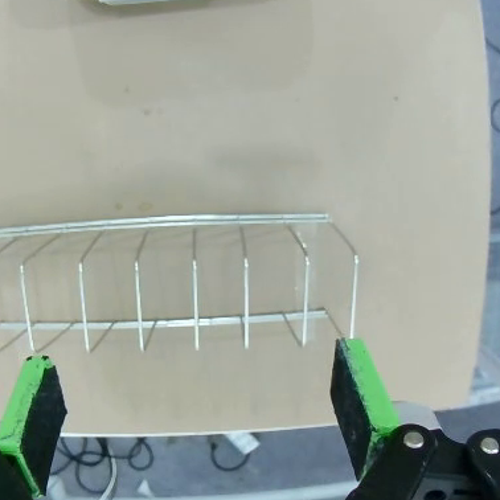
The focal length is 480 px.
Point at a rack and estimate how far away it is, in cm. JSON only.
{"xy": [248, 271], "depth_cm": 37.7}
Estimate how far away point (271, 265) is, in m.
0.41
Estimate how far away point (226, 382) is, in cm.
43.3
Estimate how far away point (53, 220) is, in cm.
40.1
